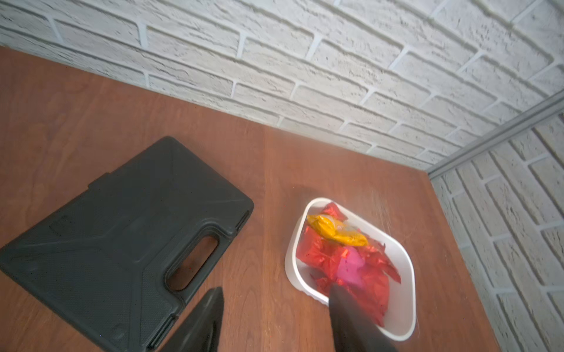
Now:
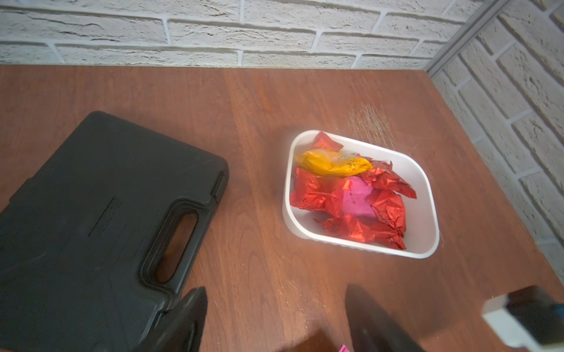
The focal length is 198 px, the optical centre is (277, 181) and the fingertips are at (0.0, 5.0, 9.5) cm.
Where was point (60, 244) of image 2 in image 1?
[115, 232]
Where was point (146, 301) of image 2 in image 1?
[164, 302]
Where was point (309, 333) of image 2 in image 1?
out of view
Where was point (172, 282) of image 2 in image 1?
[185, 292]
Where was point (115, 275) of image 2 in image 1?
[147, 271]
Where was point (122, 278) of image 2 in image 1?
[152, 276]
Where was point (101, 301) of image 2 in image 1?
[131, 290]
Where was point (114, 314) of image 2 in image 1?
[137, 304]
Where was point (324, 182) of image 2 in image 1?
[326, 244]
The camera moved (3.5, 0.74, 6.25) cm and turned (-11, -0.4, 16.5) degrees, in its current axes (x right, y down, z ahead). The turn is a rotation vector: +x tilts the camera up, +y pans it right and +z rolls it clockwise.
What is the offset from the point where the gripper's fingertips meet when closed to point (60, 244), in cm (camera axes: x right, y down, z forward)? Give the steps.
In image 1: (115, 232)
Lens distortion: small
Corrected for the turn = (115, 232) rotated by (11, 0.4, -16.5) degrees = (140, 234)
Disparity in x = 140 - 60 = 80 px
Pixels from centre = 140 - 277 = -137 px
Depth = (focal length * move right - pixels from centre * move ahead) / disparity = (198 * 3.5 - (-137) * 6.25) / 80 = (693 - (-856.25)) / 80 = 1549.25 / 80 = 19.4 cm
Right of the camera ≈ -21.4 cm
Down from the camera ≈ 5.8 cm
From the fingertips = (right, down, depth) - fingertips = (-21.4, 5.8, 19.4) - (0.0, 5.0, 9.5) = (-21.4, 0.8, 9.9) cm
Between the fingers? no
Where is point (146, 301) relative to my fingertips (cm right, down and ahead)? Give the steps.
In image 1: (164, 302)
Lens distortion: small
Corrected for the turn = (164, 302) rotated by (11, 0.4, -16.5) degrees = (207, 278)
Disparity in x = 207 - 146 = 61 px
Pixels from centre = 207 - 277 = -70 px
Depth = (focal length * move right - pixels from centre * move ahead) / disparity = (198 * 3.5 - (-70) * 6.25) / 61 = (693 - (-437.5)) / 61 = 1130.5 / 61 = 18.5 cm
Right of the camera ≈ -12.3 cm
Down from the camera ≈ 10.6 cm
From the fingertips = (right, down, depth) - fingertips = (-12.3, 10.6, 18.5) - (0.0, 5.0, 9.5) = (-12.3, 5.6, 9.0) cm
Between the fingers? no
